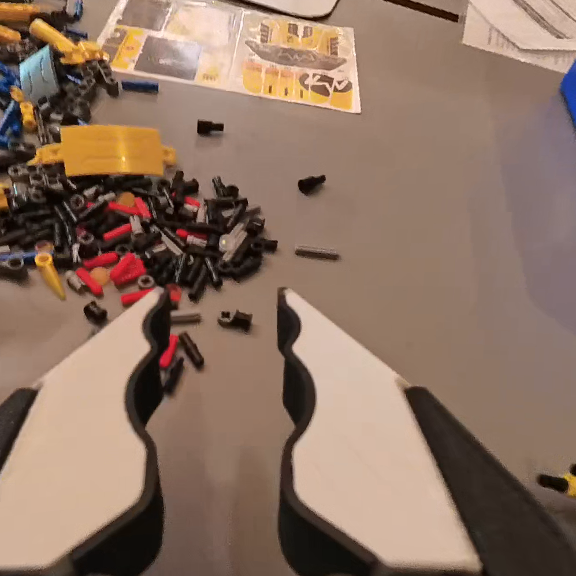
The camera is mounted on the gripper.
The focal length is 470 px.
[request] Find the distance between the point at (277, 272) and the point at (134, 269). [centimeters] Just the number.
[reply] 7.0
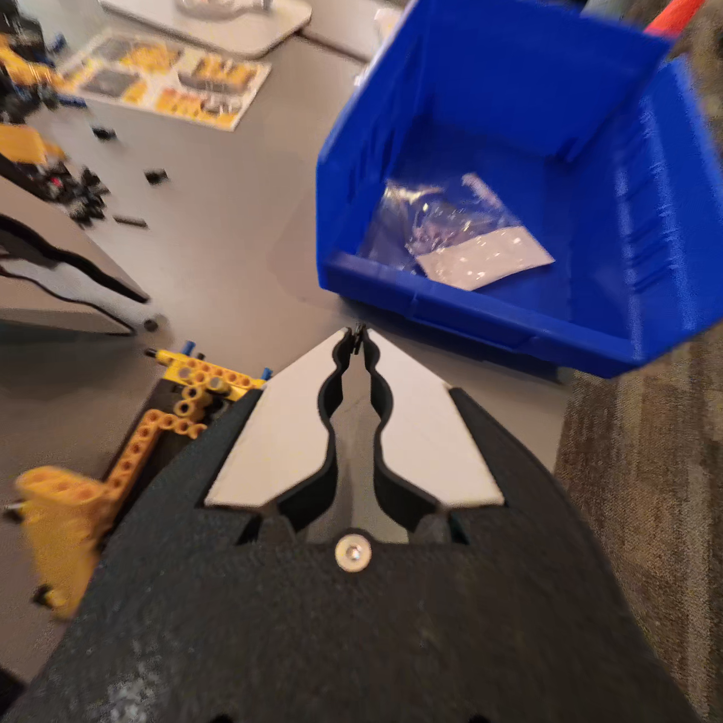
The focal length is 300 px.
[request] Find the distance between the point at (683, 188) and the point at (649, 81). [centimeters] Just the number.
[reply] 15.3
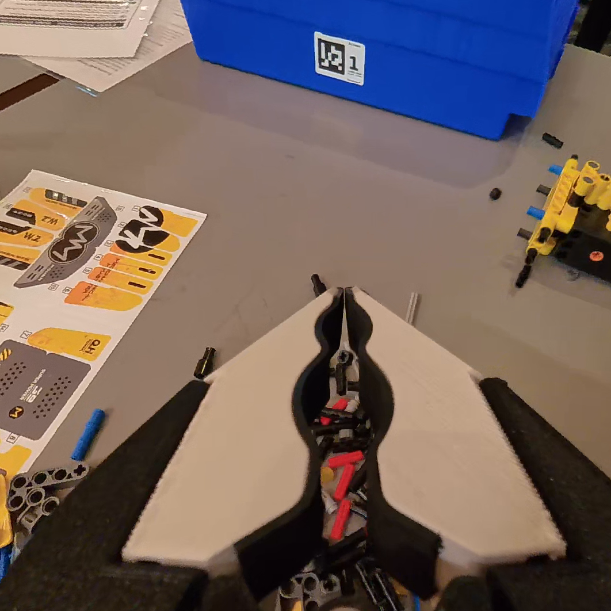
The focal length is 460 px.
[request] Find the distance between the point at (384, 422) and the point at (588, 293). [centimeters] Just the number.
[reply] 21.9
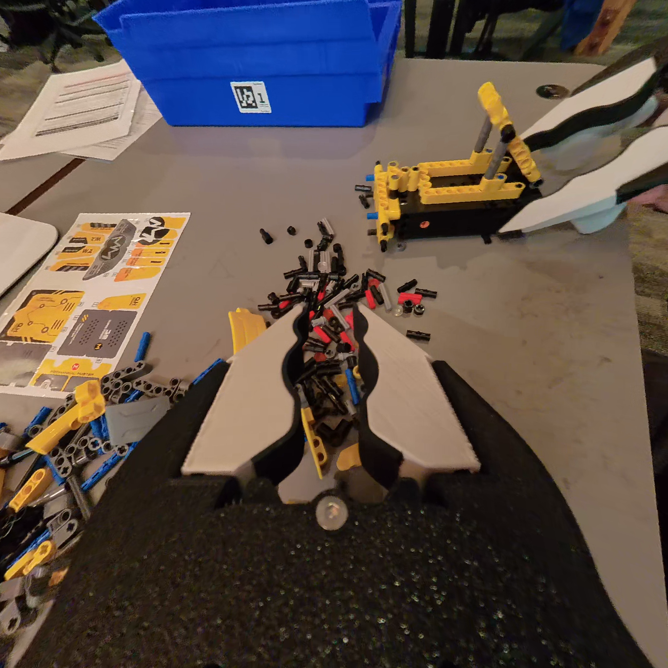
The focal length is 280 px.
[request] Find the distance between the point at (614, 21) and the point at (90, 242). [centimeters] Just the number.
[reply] 289.1
